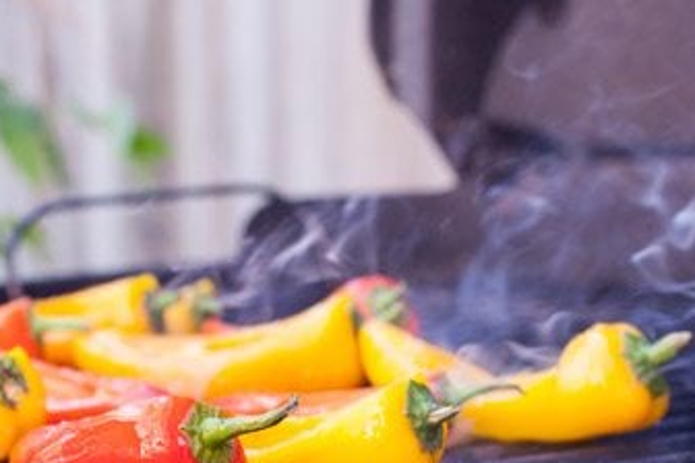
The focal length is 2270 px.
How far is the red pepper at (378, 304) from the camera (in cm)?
75.1
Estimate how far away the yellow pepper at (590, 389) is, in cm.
68.4
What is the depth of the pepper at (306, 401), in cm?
68.6
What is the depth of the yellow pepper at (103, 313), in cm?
81.2
